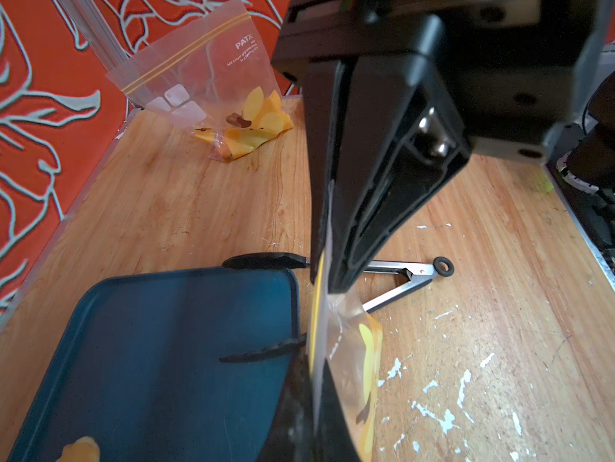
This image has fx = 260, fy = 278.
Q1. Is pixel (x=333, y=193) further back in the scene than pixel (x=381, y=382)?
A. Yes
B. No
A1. B. No

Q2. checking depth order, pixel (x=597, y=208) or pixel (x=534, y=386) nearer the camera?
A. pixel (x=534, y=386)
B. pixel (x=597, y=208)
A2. A. pixel (x=534, y=386)

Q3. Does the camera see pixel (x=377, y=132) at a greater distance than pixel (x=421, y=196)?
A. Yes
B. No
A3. B. No

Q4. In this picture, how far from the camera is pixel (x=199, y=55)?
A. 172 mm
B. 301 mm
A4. B. 301 mm

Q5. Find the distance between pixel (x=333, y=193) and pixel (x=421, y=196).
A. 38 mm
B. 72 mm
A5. A. 38 mm

